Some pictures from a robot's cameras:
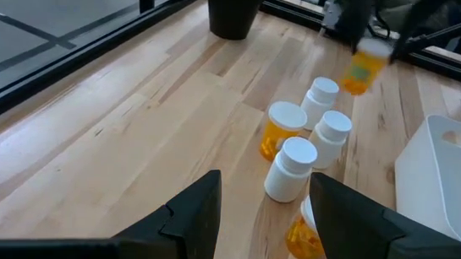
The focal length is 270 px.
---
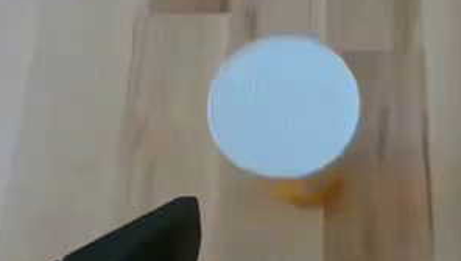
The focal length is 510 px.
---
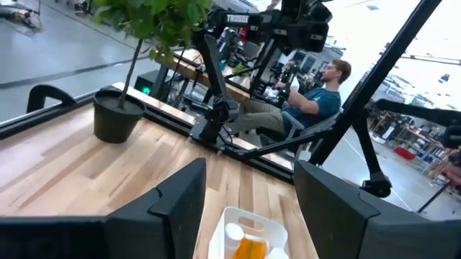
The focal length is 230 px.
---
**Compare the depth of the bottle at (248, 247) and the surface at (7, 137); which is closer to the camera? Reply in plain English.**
The bottle at (248, 247) is in front.

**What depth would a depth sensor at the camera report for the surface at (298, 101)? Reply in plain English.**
The surface at (298, 101) sits about 2.197 metres away.

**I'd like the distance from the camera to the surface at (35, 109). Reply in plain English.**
Close to 0.587 metres.

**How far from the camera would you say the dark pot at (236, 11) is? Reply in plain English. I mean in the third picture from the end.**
Its depth is about 0.520 metres.

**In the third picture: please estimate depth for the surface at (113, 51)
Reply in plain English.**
Depth: 4.286 metres.

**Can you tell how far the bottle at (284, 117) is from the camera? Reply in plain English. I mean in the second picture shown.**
Roughly 0.147 metres from the viewpoint.

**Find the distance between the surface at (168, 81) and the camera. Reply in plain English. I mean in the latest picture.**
The depth is 2.135 metres.

